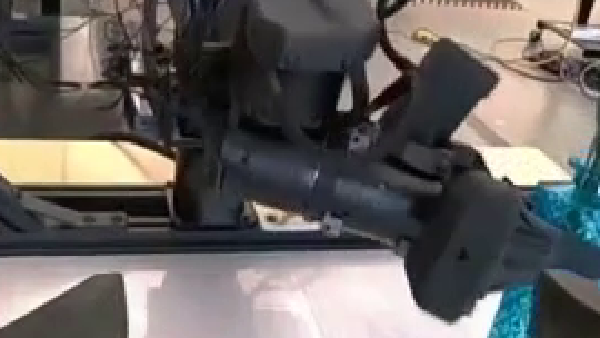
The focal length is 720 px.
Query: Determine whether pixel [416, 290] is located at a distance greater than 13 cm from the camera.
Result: Yep
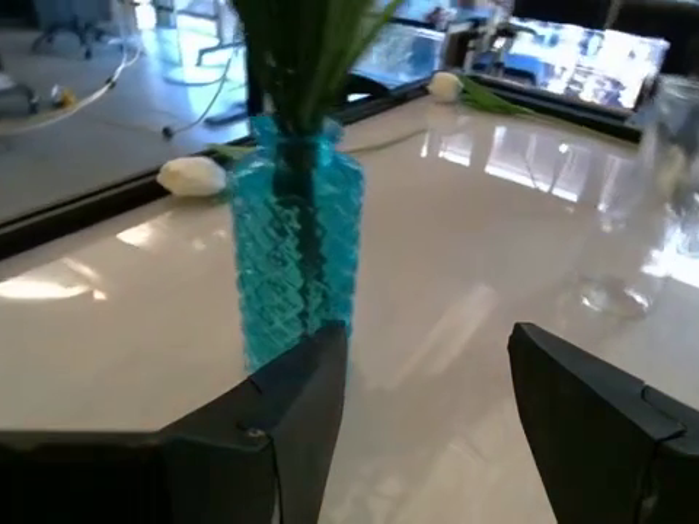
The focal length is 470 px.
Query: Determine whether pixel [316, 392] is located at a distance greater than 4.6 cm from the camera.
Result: Yep
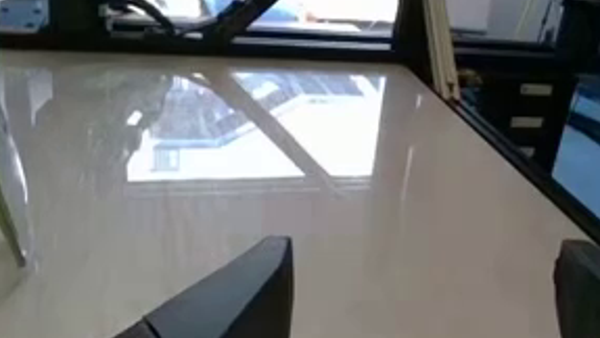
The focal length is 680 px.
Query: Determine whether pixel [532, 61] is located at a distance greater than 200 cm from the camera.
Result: Nope
